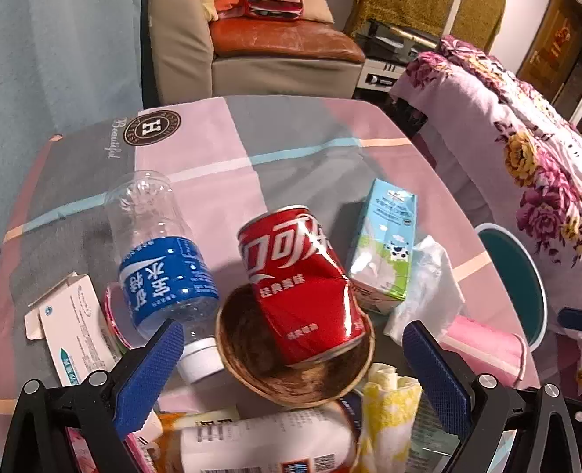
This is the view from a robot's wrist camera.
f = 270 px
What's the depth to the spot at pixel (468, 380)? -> The z-distance from the camera to the spot at pixel (468, 380) is 6.2 cm.
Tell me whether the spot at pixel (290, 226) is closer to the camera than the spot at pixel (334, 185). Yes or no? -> yes
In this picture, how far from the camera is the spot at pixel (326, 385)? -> The spot at pixel (326, 385) sits 15.7 cm from the camera.
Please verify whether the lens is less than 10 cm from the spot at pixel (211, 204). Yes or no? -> no
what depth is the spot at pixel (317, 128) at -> From the viewpoint of this photo, the spot at pixel (317, 128) is 34.9 cm away.
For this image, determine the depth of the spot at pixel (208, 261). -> The spot at pixel (208, 261) lies at roughly 22.1 cm from the camera.
